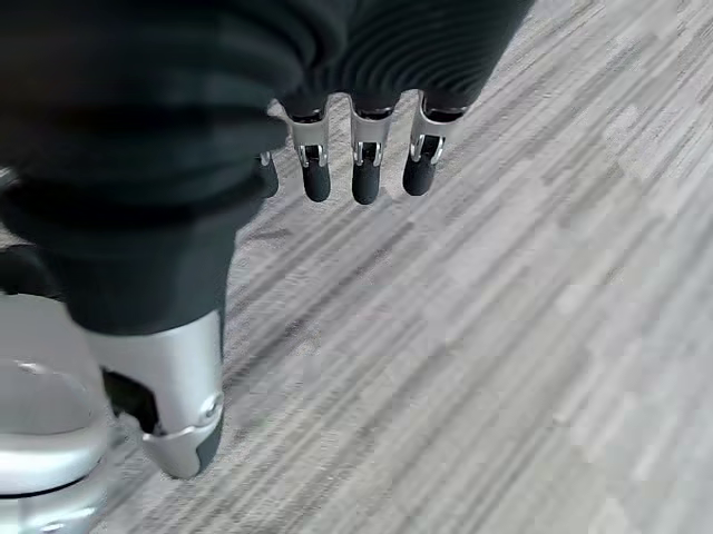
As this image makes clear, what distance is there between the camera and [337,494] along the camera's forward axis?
42.6 centimetres

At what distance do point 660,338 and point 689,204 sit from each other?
267 millimetres

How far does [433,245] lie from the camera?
49.7 cm

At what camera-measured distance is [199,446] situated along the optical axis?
0.102 meters

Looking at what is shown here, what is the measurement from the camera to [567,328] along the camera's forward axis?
54.4 centimetres

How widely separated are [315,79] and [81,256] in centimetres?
5.7

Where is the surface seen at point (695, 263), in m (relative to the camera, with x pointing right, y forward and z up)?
(0.650, 0.636, 0.035)

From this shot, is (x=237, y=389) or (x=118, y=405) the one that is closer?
(x=118, y=405)

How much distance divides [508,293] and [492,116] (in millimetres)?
276

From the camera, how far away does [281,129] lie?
0.067 m

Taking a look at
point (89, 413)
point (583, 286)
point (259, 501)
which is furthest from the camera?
point (583, 286)

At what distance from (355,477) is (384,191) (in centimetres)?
37.3

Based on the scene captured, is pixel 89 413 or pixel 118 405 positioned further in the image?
pixel 89 413

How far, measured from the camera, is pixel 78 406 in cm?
24.7

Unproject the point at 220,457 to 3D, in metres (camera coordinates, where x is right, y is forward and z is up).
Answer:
(-0.134, 0.398, -0.198)

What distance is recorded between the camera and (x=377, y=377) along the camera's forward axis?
452 mm

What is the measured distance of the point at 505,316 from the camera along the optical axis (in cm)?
51.5
